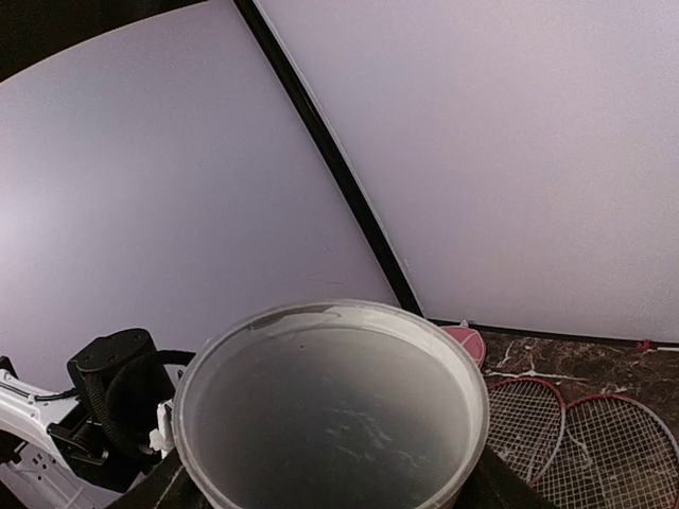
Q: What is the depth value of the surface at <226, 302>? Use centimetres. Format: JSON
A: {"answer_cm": 68.1}
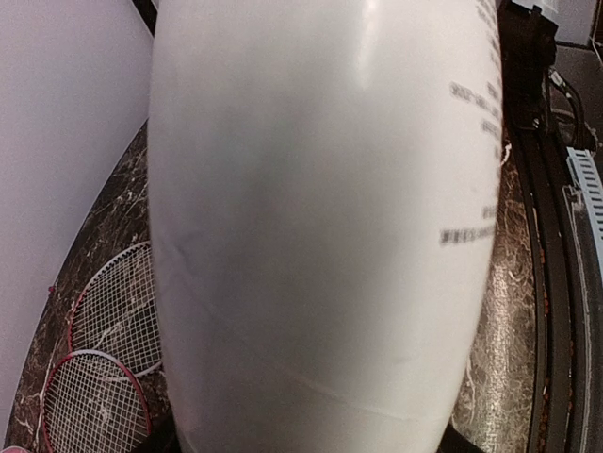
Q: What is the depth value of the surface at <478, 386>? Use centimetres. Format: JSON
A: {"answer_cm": 23.4}
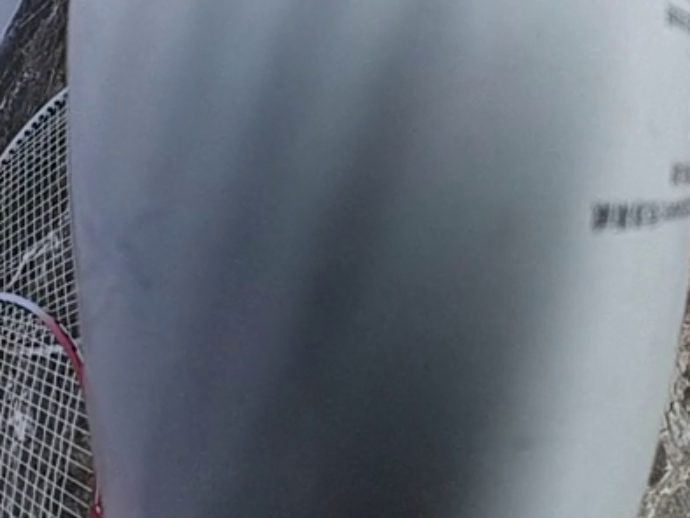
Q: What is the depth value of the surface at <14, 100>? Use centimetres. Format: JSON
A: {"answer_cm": 43.7}
